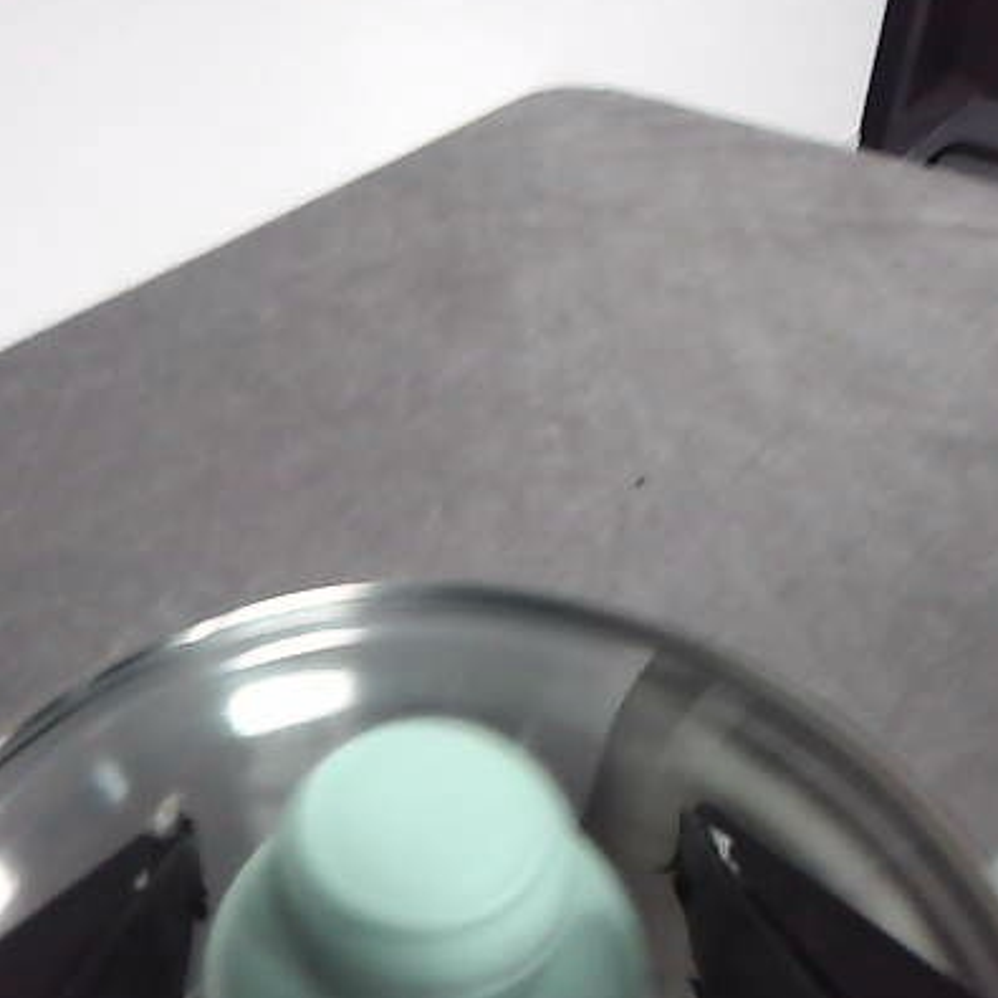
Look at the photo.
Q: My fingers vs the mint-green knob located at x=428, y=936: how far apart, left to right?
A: 0.002 meters to the left
